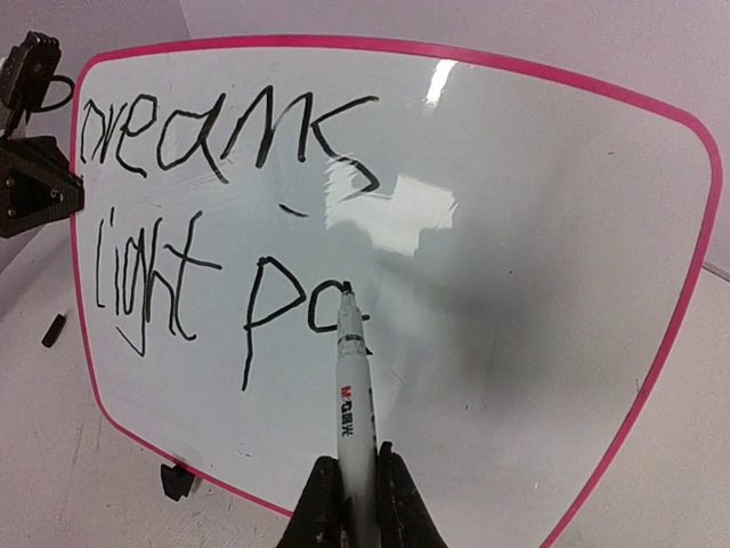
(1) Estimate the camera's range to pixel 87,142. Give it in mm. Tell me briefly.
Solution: In this image, the depth of pixel 87,142 is roughly 193mm.
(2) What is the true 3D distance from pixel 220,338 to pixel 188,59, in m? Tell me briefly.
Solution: Taking depth into account, pixel 220,338 and pixel 188,59 are 0.144m apart.
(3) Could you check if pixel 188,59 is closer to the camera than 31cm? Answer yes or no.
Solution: Yes
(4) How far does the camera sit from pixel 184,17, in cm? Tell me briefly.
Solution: The camera is separated from pixel 184,17 by 57.8cm.
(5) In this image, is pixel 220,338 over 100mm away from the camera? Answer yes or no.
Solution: Yes
